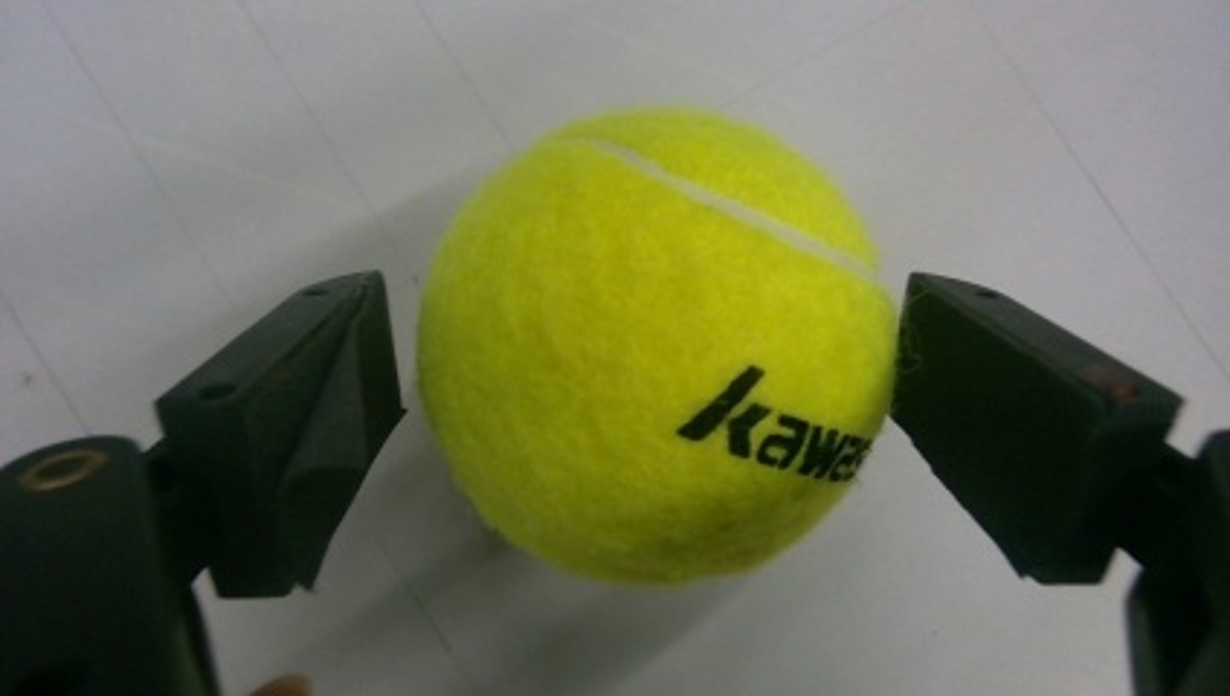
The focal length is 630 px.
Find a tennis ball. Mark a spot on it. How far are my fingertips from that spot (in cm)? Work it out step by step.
Where the fingertips would meet: at (643, 321), depth ≈ 10.8 cm
Tennis ball: at (659, 317), depth ≈ 6.4 cm
Forward = object depth - fingertip depth = 6.4 - 10.8 = -4.4 cm
Right of the fingertips ≈ 0.0 cm
Down from the fingertips ≈ 0.2 cm
Straight-line distance = √(forward² + right² + down²) = √((-4.4)² + 0.0² + 0.2²) = 4.4 cm
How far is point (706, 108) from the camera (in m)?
0.139
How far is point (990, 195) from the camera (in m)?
0.151
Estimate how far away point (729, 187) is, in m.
0.069
